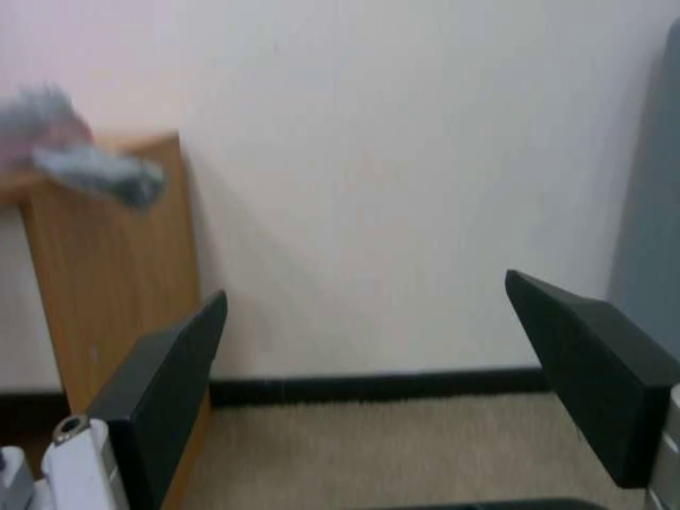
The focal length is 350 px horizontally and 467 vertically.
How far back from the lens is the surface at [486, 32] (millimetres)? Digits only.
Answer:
579
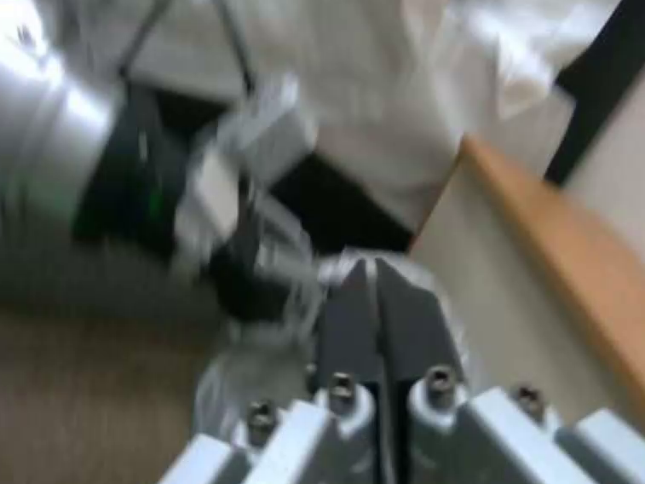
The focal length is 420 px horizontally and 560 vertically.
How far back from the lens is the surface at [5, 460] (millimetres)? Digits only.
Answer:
482
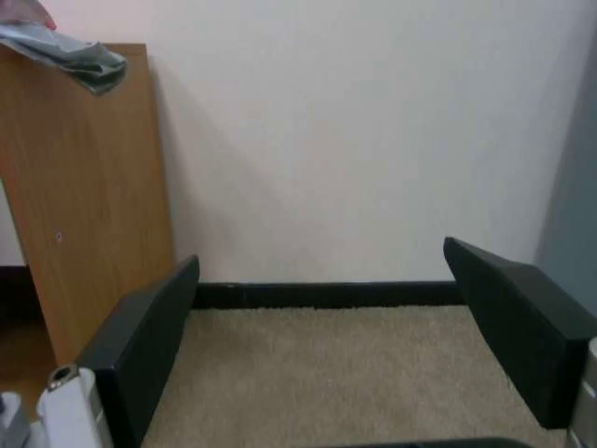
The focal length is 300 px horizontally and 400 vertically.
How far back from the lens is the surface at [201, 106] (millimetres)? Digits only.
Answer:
592
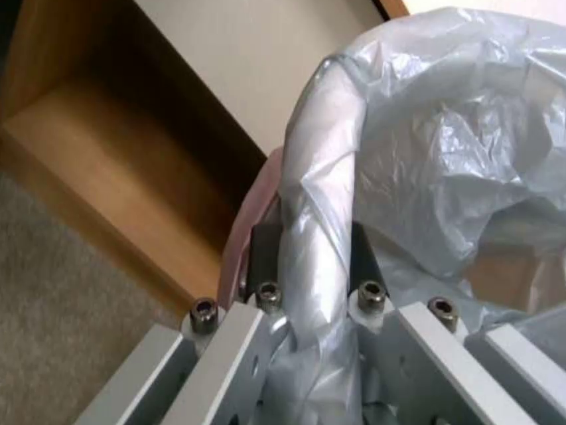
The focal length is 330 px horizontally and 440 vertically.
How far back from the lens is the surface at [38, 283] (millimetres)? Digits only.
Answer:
378
